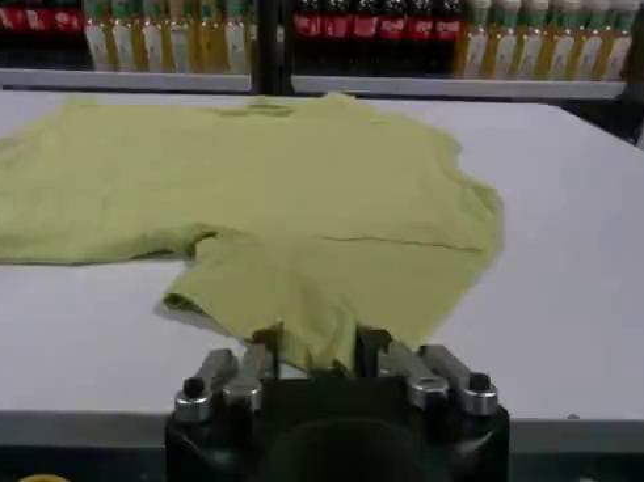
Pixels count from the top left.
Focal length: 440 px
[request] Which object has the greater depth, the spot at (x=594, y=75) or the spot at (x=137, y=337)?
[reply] The spot at (x=594, y=75)
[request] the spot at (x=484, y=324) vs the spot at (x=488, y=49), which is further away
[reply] The spot at (x=488, y=49)
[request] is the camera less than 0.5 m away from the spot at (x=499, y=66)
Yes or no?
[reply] No
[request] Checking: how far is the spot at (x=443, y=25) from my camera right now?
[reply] Approx. 1.114 m
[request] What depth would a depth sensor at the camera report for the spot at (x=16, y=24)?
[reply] Approx. 1.081 m
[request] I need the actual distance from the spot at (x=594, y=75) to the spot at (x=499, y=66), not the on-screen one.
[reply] Approx. 0.261 m
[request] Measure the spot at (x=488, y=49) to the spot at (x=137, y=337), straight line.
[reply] Approx. 1.193 m
